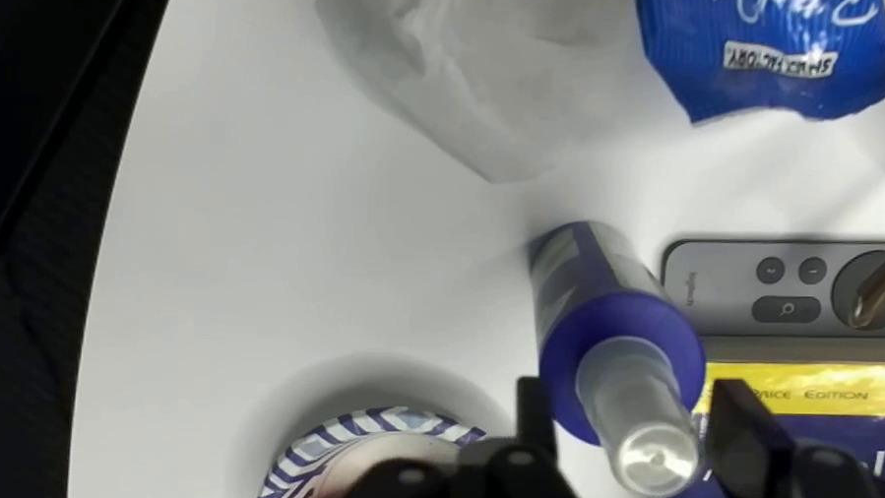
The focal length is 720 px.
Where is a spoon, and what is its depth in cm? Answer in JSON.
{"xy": [871, 293], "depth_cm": 26.9}
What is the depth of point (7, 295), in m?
1.187
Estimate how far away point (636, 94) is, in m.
0.320
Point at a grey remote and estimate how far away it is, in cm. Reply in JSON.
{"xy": [771, 288], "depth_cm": 34.0}
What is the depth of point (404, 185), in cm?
33.8
